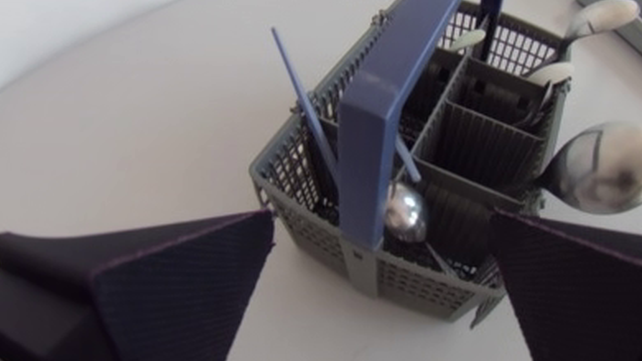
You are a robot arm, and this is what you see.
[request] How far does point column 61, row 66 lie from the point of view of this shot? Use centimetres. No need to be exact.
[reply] 49 centimetres
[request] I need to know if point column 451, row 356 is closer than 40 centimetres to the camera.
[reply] yes
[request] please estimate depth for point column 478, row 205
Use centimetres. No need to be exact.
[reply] 22 centimetres
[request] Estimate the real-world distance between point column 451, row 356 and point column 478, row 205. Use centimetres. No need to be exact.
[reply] 12 centimetres
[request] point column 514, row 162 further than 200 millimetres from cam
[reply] yes
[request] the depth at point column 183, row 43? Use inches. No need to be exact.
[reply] 18 inches
